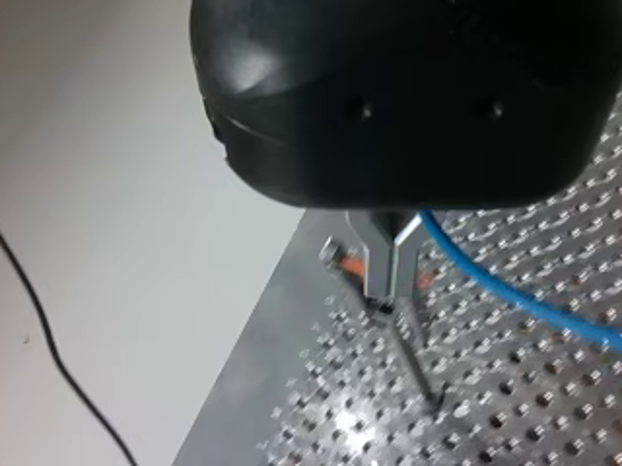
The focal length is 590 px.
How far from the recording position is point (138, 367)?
1.231 metres

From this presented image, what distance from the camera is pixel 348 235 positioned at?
41.3 centimetres

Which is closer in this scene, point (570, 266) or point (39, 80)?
point (570, 266)

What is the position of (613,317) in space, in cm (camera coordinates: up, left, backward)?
(-4.8, -17.3, -32.8)

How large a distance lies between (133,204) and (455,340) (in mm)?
1283

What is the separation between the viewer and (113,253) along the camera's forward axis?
1.439m

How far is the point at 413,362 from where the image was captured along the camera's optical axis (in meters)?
0.283

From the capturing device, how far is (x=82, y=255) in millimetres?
1466

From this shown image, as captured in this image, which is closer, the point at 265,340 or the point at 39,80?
the point at 265,340

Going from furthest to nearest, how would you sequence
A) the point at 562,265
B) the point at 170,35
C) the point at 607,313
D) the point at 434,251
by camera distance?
1. the point at 170,35
2. the point at 434,251
3. the point at 562,265
4. the point at 607,313

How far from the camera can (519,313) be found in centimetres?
34.6

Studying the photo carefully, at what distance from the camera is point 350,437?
1.105 ft

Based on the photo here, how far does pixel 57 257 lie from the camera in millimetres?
1485

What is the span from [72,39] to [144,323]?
3.726ft

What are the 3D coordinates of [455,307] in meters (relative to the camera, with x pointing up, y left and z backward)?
(-0.047, -0.090, -0.363)

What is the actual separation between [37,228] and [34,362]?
0.416 meters

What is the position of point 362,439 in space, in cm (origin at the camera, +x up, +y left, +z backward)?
(-11.9, -2.9, -33.4)

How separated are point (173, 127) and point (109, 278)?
1.500ft

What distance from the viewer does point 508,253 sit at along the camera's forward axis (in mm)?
367

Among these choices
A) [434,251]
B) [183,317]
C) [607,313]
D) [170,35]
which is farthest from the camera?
[170,35]

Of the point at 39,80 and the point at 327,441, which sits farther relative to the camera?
the point at 39,80

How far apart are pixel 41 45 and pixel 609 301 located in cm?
208.2

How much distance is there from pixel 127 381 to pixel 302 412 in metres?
0.961
